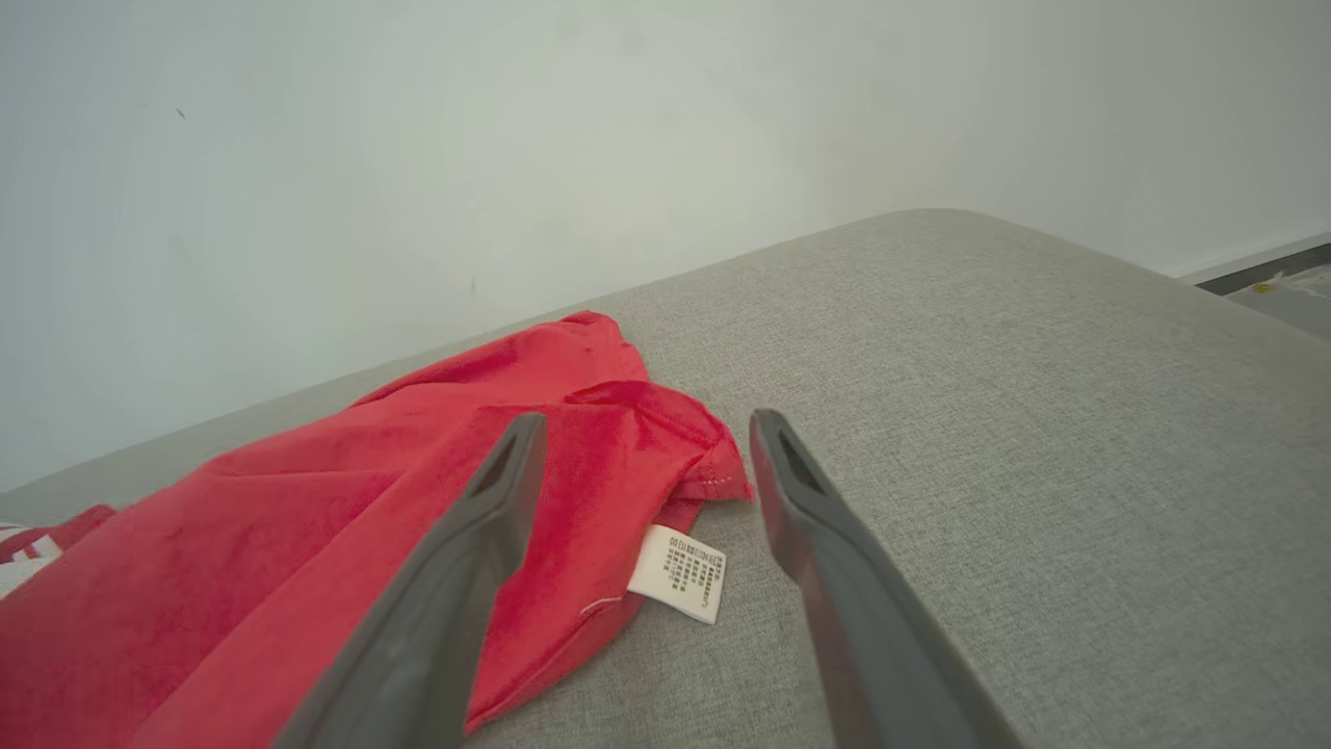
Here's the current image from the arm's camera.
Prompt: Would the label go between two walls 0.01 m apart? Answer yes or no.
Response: no

